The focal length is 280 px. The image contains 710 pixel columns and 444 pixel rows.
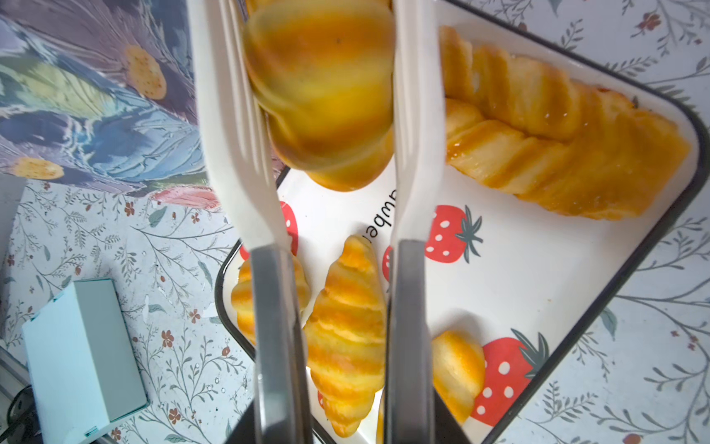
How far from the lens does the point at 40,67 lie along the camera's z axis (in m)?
0.12

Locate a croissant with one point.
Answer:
[323,91]

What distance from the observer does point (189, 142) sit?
0.621 ft

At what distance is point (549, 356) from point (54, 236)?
605 mm

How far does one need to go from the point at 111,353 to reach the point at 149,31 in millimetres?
324

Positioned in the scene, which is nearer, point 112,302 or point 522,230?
point 522,230

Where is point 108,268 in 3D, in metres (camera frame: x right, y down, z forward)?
(-0.320, 0.056, 0.352)

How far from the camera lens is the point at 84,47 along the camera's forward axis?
0.12m

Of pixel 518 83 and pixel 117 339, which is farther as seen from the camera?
pixel 117 339

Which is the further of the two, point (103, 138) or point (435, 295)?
point (435, 295)

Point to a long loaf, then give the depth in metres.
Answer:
(556, 151), 0.193 metres

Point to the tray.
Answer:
(700,159)

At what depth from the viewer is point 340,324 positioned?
21.3 centimetres

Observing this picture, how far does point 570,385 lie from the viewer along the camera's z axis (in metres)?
0.21

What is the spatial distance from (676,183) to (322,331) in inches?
10.46

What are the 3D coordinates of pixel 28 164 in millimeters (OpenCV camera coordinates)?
(-199, -33, 163)

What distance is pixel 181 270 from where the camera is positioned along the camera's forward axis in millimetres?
319

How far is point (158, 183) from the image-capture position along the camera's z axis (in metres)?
0.23

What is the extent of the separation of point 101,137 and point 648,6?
39.4cm

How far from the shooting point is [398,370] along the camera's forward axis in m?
0.06
